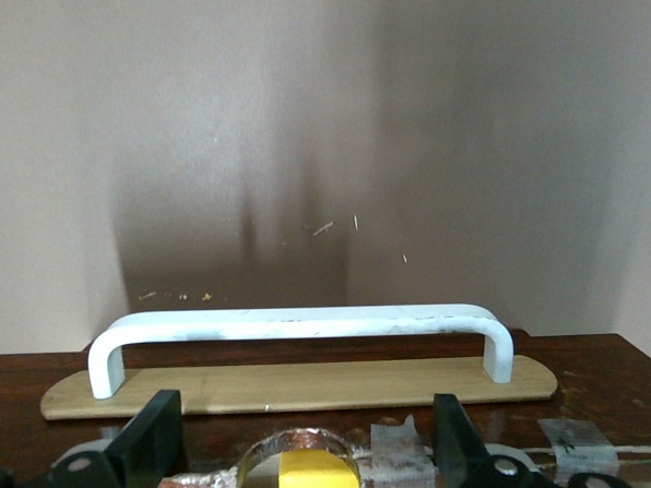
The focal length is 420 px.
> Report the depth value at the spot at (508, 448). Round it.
16 cm
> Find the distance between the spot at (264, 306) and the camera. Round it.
33 cm
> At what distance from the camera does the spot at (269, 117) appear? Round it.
28 cm
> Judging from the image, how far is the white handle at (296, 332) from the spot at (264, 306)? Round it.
16 cm
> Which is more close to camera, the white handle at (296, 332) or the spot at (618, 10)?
The white handle at (296, 332)
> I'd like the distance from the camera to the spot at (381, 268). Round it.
32 cm
